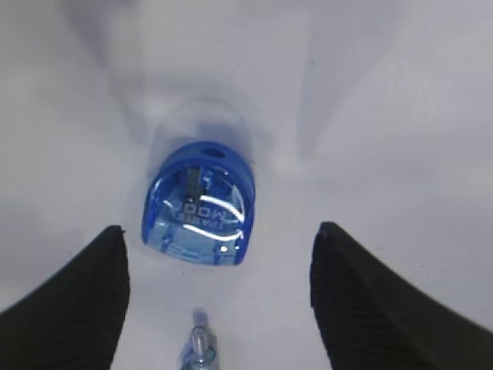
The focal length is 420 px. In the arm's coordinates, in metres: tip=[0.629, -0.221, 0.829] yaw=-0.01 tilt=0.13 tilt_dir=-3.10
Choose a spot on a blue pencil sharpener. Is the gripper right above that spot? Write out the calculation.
Blue pencil sharpener: at (199, 204)
Where the gripper would land: (221, 208)
Error right in the picture ≈ -0.007 m
Error up in the picture ≈ 0.001 m
Picture right, in the arm's axes = (cos(yaw), sin(yaw)) = (cos(-0.01), sin(-0.01)) = (1.000, -0.010)
Picture up, in the arm's axes = (-sin(yaw), cos(yaw)) = (0.010, 1.000)
Move = error right × picture right + error up × picture up = -0.007 × (1.000, -0.010) + 0.001 × (0.010, 1.000) = (-0.007, 0.001) m
Goal = tip + move = (0.629, -0.221) + (-0.007, 0.001) = (0.622, -0.220) m
Distance to move = √((-0.007)² + 0.001²) = 0.007 m
Lined up (within 0.02 m)? 0.007 < 0.02, so yes
